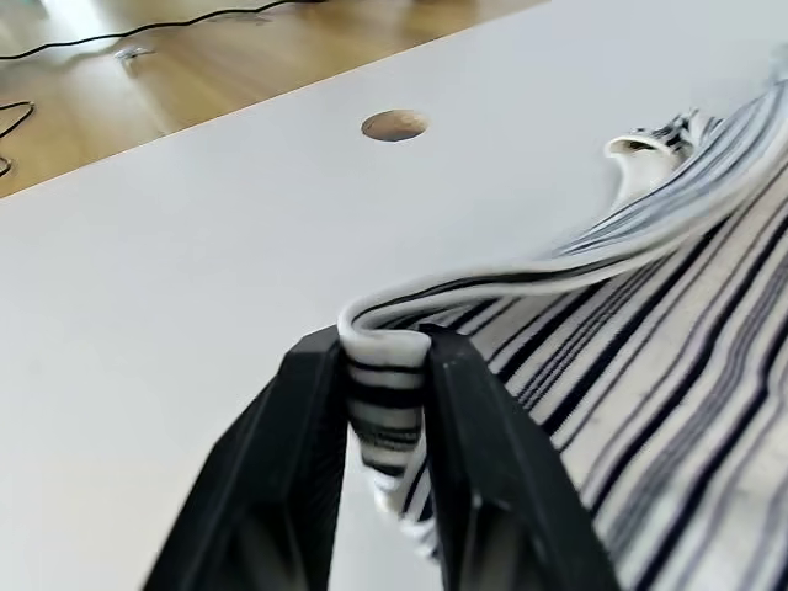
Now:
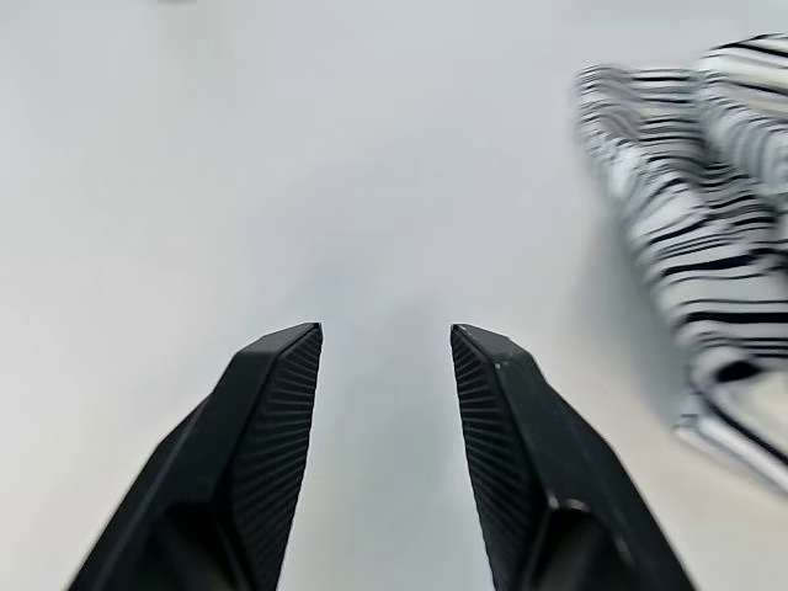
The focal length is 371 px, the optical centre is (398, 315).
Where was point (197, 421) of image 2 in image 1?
on the gripper
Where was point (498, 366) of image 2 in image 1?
on the gripper
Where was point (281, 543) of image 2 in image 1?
on the gripper
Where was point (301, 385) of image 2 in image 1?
on the gripper
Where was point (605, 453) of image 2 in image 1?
on the gripper
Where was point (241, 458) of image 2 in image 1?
on the gripper
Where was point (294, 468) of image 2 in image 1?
on the gripper
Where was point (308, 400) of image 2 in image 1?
on the gripper
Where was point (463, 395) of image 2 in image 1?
on the gripper
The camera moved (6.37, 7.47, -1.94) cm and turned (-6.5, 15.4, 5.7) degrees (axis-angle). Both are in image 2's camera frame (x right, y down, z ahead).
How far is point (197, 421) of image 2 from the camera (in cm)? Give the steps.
In image 1: it moves with the camera, so can't triangulate
Depth by eye ≈ 5.9 cm
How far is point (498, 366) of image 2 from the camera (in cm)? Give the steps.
In image 1: it moves with the camera, so can't triangulate
Depth by eye ≈ 6.6 cm
